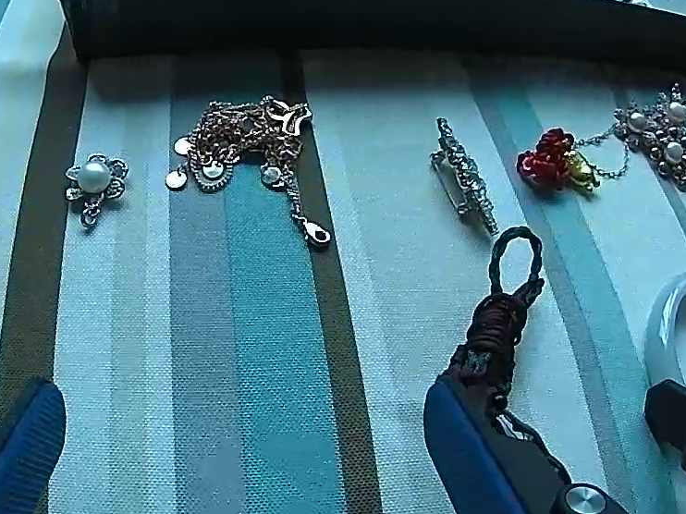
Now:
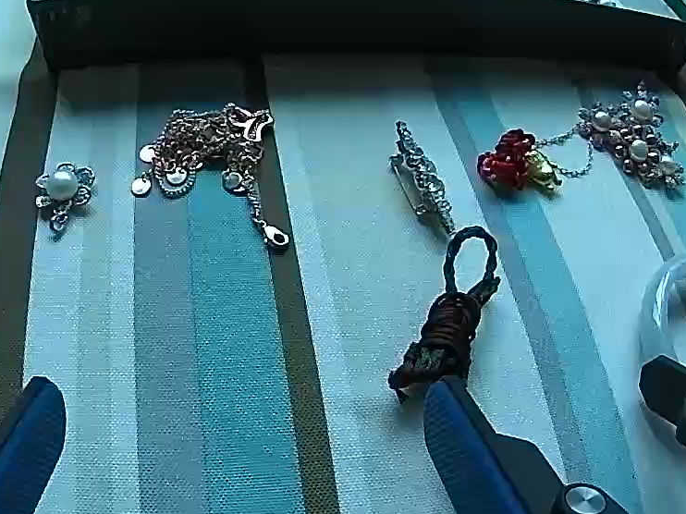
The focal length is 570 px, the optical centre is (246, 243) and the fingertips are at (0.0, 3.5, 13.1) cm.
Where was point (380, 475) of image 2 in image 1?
[423, 481]
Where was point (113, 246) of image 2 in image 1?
[147, 240]
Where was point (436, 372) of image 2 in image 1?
[484, 375]
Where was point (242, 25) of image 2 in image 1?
[278, 16]
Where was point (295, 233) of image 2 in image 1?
[336, 230]
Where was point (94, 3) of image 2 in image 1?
out of view
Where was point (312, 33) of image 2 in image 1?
[350, 27]
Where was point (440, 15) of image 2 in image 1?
[475, 11]
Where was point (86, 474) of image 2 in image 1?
[119, 473]
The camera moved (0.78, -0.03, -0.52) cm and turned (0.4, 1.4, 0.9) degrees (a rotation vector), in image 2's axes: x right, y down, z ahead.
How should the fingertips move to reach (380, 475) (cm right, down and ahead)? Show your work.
Same point in image 1: (423, 481)
Lens distortion: too large to triangulate
Depth: about 13.7 cm
Right of the camera: about 3.5 cm
Down from the camera: about 6.1 cm
From the fingertips = (right, down, depth) - fingertips = (3.5, 6.1, 13.7) - (0.0, 3.5, 13.1) = (3.5, 2.6, 0.6) cm
Would the fingertips close on that exact spot? no
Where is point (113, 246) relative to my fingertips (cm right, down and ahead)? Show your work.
Same point in image 1: (147, 240)
Lens distortion: too large to triangulate
Depth: about 17.5 cm
Right of the camera = (x - centre x) * depth / focal length = (113 - 246) * 17.5 / 570 = -4.1 cm
Down from the camera = (y - centre y) * depth / focal length = (246 - 243) * 17.5 / 570 = 0.1 cm
From the fingertips = (right, down, depth) - fingertips = (-4.1, 0.1, 17.5) - (0.0, 3.5, 13.1) = (-4.1, -3.4, 4.4) cm
Would the fingertips close on that exact spot? no
